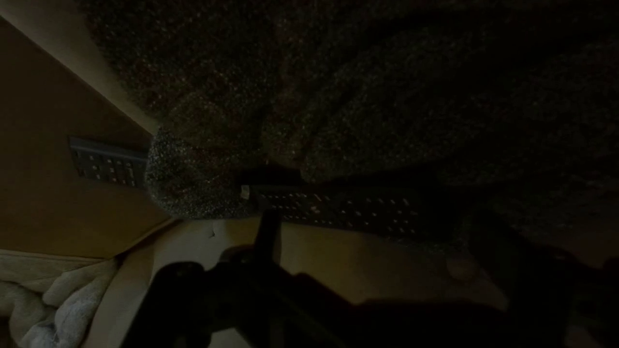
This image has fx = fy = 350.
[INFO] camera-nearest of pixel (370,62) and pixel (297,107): Pixel (370,62).
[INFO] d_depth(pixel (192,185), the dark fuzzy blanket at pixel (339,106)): 114 mm.
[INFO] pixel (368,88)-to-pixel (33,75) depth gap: 161 mm.
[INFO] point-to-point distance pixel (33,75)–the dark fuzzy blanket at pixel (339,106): 303 mm.
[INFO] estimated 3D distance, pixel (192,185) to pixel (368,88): 182 mm.
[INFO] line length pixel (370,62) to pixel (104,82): 274 mm.
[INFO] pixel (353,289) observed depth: 250 mm.
